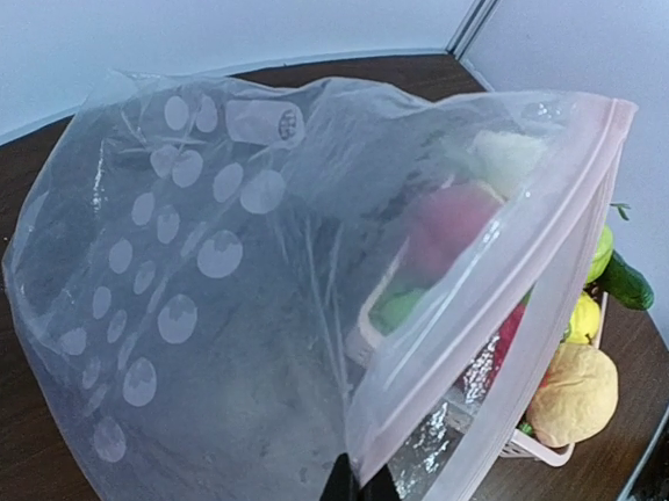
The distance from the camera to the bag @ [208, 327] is 29.3 centimetres.
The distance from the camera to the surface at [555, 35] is 51.1 centimetres.
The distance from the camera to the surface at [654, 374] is 41.7 centimetres.
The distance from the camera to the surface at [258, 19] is 43.4 centimetres.
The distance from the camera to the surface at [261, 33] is 45.5 centimetres.
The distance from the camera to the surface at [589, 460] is 32.6 centimetres.
